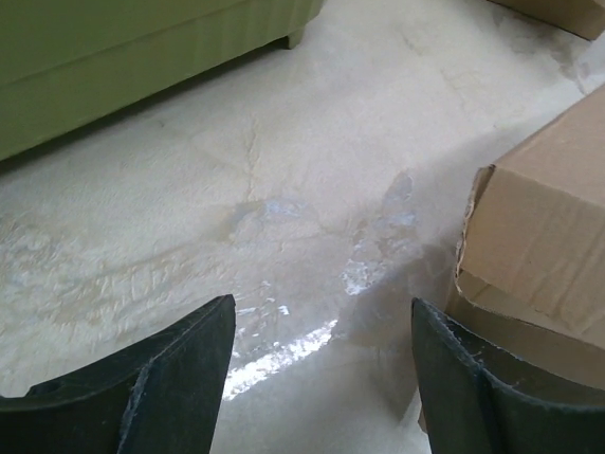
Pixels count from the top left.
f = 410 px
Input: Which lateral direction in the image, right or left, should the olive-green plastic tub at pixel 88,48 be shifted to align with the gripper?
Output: right
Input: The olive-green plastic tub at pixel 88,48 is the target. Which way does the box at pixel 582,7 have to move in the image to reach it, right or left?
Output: left
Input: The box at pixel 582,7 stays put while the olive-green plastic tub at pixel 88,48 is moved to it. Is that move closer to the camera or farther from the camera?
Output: farther
